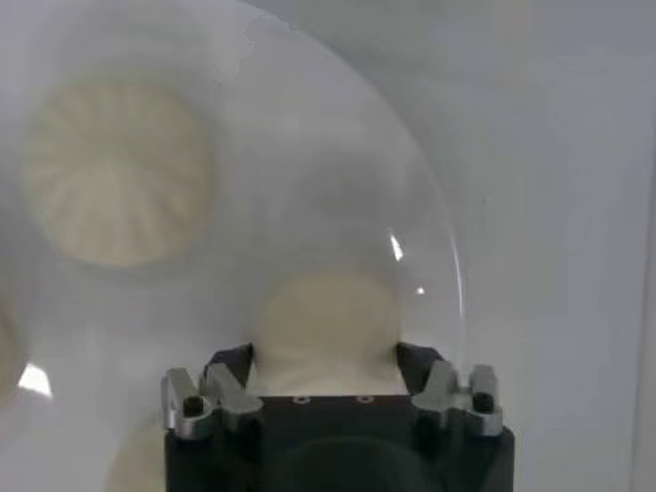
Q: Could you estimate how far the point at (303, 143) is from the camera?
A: 23 centimetres from the camera.
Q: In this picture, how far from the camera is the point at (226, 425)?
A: Looks like 15 centimetres.
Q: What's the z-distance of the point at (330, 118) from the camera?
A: Somewhere near 23 centimetres.
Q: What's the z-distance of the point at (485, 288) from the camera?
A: That's 28 centimetres.
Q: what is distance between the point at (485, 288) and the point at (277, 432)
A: 18 centimetres or so.
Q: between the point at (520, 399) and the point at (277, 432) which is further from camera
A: Looks like the point at (520, 399).
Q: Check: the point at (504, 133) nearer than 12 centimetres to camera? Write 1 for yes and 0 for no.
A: 0
